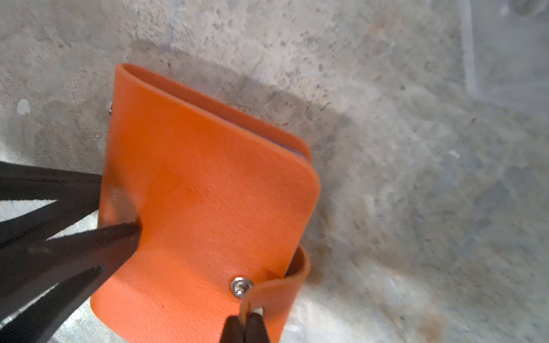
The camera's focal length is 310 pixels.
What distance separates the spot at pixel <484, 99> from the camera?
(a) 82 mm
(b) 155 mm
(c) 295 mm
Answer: (a)
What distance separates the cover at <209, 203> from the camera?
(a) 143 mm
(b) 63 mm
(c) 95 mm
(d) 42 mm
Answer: (c)
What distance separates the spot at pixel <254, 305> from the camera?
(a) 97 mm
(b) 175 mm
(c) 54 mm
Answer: (a)
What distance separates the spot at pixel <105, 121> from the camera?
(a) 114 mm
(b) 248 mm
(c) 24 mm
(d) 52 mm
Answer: (a)
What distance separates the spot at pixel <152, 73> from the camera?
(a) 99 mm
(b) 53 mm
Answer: (a)
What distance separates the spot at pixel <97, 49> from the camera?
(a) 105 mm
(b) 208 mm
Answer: (a)
